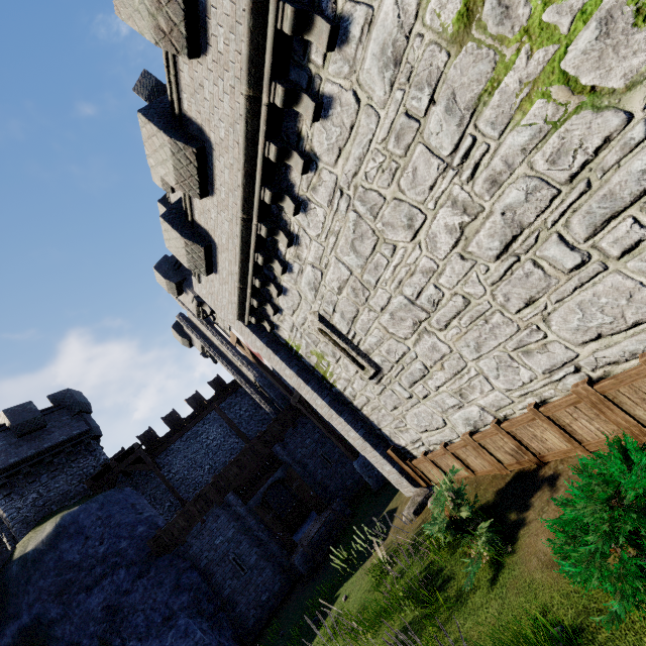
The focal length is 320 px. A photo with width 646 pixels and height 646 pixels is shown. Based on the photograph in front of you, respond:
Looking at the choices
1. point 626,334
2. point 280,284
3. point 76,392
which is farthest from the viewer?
point 76,392

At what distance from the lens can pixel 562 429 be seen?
5625 mm

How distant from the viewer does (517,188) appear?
14.1ft

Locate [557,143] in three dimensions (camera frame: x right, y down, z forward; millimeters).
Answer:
(2752, -2101, 3787)

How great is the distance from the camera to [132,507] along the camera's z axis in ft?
50.7

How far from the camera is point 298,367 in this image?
11.1 m

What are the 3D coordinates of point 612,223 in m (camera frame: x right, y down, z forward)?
(3.46, -1.19, 3.86)

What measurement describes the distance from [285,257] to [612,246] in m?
6.50

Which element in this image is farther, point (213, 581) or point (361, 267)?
point (213, 581)

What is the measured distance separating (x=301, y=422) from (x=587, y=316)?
51.2ft

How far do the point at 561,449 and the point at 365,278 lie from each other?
4880mm

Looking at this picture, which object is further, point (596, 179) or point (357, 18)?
point (357, 18)

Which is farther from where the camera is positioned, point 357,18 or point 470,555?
point 470,555

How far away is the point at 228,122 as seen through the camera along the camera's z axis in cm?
643

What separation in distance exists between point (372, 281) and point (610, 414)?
14.7ft

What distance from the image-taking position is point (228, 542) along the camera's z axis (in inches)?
571

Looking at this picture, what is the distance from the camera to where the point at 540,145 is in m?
3.90

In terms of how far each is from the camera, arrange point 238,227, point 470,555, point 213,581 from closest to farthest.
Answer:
1. point 470,555
2. point 238,227
3. point 213,581

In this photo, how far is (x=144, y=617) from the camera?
38.8 feet

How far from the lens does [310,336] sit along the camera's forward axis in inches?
392

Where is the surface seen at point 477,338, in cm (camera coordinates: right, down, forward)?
(288, 29, 600)

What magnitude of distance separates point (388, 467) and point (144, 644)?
34.9 feet

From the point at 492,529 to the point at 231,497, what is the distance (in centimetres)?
1287
